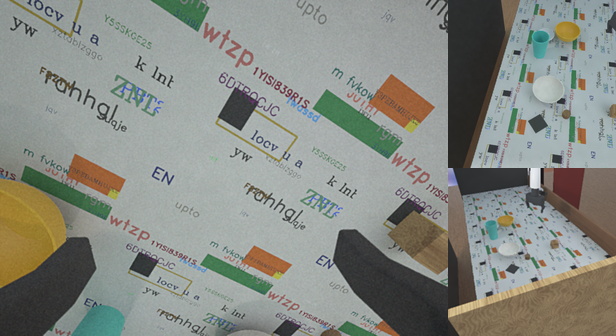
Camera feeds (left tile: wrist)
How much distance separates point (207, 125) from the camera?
0.723 feet

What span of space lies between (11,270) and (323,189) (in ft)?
1.135

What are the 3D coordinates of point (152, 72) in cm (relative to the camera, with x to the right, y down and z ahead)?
(-6.4, -8.5, 20.5)

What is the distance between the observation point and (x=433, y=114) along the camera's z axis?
0.214 m

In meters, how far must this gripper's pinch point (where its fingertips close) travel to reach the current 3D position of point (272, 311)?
0.275

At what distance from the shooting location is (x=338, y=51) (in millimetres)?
197

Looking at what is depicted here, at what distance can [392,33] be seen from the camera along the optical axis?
0.628 feet

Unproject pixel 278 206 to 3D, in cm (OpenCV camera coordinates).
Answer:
(6.0, 4.3, 25.1)

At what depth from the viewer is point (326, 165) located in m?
0.234

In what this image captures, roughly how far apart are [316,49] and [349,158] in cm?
10.8

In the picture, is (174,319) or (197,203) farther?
(174,319)

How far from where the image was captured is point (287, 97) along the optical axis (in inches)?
8.29

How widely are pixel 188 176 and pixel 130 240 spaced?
0.360 ft

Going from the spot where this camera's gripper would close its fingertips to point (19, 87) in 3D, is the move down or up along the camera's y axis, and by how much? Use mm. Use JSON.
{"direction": "up", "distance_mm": 108}

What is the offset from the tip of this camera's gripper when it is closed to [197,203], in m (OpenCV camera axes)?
(-0.026, 0.005, 0.156)

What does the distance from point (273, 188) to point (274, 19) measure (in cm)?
15.4

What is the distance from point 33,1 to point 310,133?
0.262 m

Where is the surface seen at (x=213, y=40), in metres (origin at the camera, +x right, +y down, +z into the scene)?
(-0.009, -0.108, 0.195)

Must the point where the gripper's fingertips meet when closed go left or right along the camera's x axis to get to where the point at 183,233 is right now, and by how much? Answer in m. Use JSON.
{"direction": "left", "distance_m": 0.044}

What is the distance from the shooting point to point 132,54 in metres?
0.200

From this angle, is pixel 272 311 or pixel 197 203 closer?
pixel 197 203

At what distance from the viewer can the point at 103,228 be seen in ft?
0.868

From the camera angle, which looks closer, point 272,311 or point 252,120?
point 252,120

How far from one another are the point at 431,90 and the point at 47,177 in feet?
1.260

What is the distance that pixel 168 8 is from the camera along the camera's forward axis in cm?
18.7
